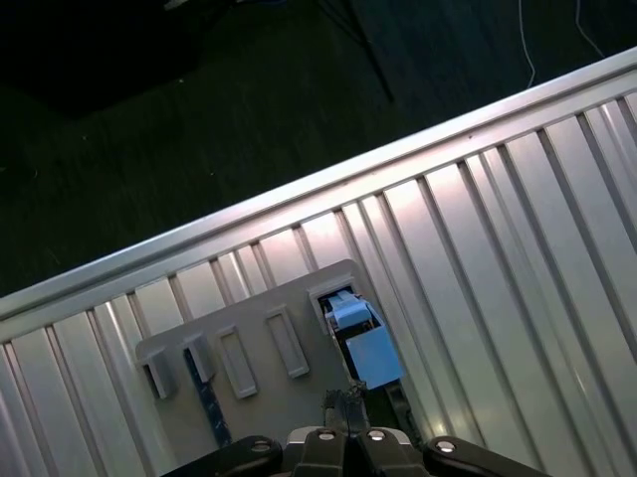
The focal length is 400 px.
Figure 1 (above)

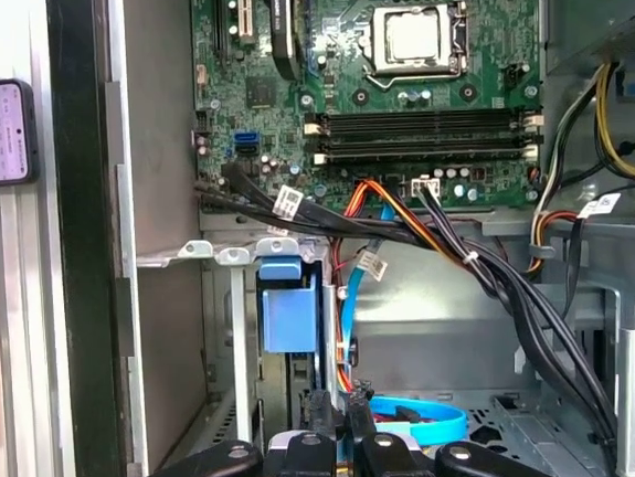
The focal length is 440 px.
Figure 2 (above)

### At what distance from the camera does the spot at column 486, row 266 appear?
About 25.9cm

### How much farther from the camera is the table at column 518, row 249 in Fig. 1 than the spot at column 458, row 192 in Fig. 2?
4.8cm

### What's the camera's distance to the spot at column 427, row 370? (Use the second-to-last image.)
About 34.7cm

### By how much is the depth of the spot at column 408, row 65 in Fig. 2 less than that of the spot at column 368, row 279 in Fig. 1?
4.8cm

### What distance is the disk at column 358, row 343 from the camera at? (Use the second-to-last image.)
About 18.9cm

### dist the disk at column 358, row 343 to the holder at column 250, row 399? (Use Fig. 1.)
About 18.5cm

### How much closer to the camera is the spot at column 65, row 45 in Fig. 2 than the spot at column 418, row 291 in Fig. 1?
19.0cm

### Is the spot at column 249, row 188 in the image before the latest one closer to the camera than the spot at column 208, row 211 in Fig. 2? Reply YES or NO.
NO

